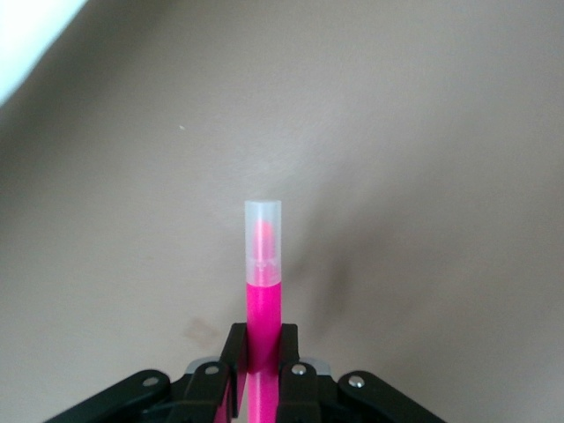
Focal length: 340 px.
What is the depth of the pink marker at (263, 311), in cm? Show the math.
True size ≈ 1.5 cm
Edge pixels: (247, 311), (280, 311)
Apparent size = 280 - 247 = 33 px
Depth = focal length * true size / apparent size = 340 * 1.5 / 33 = 15.5 cm
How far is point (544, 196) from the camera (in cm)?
29.7
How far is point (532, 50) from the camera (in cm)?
29.0
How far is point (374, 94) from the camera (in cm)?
29.8
